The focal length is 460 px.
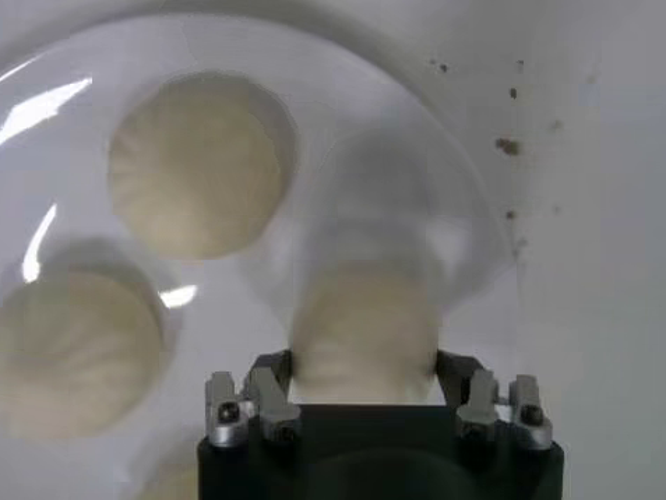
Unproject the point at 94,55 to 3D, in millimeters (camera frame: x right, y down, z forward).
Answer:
(-128, -105, 248)

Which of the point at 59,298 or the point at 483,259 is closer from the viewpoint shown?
the point at 59,298

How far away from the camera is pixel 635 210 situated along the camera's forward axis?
0.33 meters

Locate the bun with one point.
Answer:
[363, 330]

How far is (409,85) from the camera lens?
0.29 meters

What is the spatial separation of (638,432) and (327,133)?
32.9cm

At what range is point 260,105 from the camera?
264mm

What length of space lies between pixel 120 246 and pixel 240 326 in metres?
0.09

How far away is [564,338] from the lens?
33.0cm

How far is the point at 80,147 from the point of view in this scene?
259mm

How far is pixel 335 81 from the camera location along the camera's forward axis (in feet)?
0.88

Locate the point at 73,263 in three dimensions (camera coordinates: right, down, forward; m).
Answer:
(-0.157, 0.008, 0.279)

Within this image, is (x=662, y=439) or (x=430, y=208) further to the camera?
(x=662, y=439)

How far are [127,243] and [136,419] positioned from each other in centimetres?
10.8

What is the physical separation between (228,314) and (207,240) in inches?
1.97

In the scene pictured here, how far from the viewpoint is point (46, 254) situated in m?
0.27

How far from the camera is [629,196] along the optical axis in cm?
32.3
